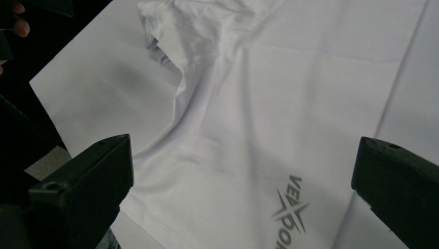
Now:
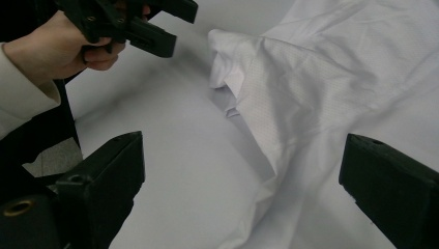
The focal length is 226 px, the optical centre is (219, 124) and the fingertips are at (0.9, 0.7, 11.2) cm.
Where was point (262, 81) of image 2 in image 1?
[172, 24]
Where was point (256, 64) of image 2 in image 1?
[167, 14]
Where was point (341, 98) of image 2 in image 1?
[230, 28]
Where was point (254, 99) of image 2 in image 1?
[168, 37]
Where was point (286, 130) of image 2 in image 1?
[191, 51]
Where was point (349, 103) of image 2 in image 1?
[235, 30]
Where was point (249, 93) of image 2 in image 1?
[164, 34]
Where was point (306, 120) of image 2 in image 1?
[209, 47]
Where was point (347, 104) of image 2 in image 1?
[234, 31]
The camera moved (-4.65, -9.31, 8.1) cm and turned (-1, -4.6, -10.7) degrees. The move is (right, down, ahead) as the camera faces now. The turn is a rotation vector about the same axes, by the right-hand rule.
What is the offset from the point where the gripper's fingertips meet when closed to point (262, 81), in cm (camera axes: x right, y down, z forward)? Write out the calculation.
Same point in image 1: (172, 24)
Lens distortion: small
Corrected for the turn = (172, 24) rotated by (1, 4.6, 10.7) degrees = (210, 15)
Parallax in y = 15 - 81 = -66 px
Pixels from centre = 15 - 124 = -109 px
Depth = (focal length · move down - pixels from centre · move ahead) / parallax = (226 · (-9.31) - (-109) · 8.1) / (-66) = (-2104.06 - (-882.9)) / (-66) = -1221.16 / (-66) = 18.5 cm
Right of the camera = (x - centre x) · depth / focal length = (262 - 219) · 18.5 / 226 = 3.5 cm
Down from the camera = (y - centre y) · depth / focal length = (81 - 124) · 18.5 / 226 = -3.5 cm
From the fingertips = (right, down, depth) - fingertips = (3.5, -3.5, 18.5) - (0.9, 0.7, 11.2) = (2.6, -4.2, 7.3) cm
Between the fingers? no
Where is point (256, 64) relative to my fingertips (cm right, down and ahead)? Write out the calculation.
Same point in image 1: (167, 14)
Lens distortion: small
Corrected for the turn = (167, 14) rotated by (1, 4.6, 10.7) degrees = (207, 4)
Parallax in y = 4 - 64 = -60 px
Pixels from centre = 4 - 124 = -120 px
Depth = (focal length · move down - pixels from centre · move ahead) / parallax = (226 · (-9.31) - (-120) · 8.1) / (-60) = (-2104.06 - (-972)) / (-60) = -1132.06 / (-60) = 18.9 cm
Right of the camera = (x - centre x) · depth / focal length = (256 - 219) · 18.9 / 226 = 3.1 cm
Down from the camera = (y - centre y) · depth / focal length = (64 - 124) · 18.9 / 226 = -5.0 cm
From the fingertips = (right, down, depth) - fingertips = (3.1, -5.0, 18.9) - (0.9, 0.7, 11.2) = (2.2, -5.7, 7.7) cm
Between the fingers? no
